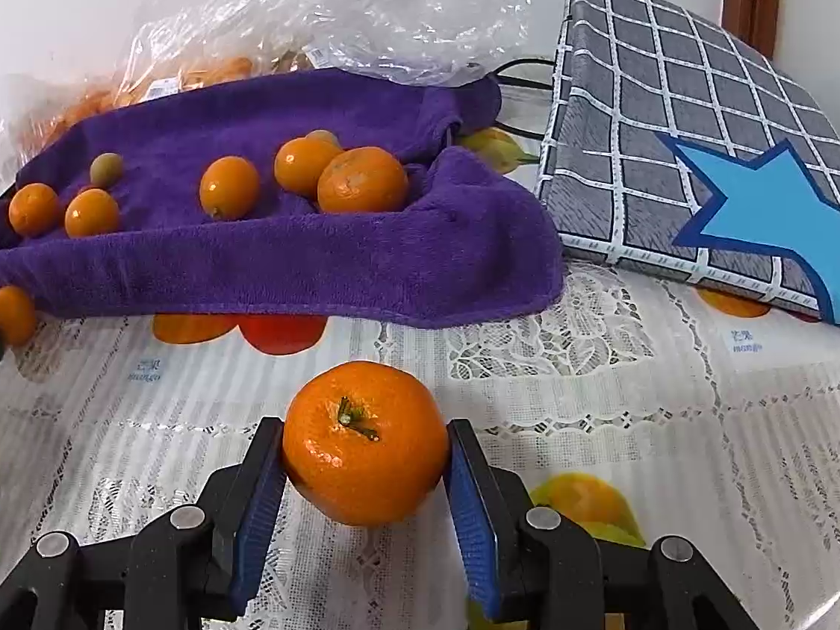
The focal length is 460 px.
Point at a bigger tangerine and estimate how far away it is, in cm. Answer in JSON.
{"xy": [366, 437], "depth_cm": 9.8}
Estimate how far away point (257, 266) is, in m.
0.18
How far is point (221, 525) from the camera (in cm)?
7.3
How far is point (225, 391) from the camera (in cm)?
16.4
